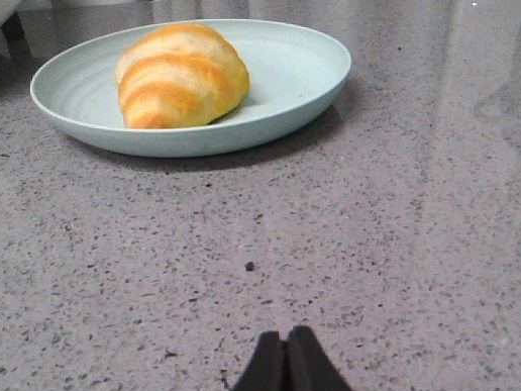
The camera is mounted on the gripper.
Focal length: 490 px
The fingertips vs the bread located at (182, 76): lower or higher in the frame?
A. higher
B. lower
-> B.
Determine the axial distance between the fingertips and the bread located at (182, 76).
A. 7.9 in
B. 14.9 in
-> A.
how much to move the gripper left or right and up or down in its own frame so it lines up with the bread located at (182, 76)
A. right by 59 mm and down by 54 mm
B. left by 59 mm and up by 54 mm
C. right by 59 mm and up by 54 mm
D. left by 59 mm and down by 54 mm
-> B.
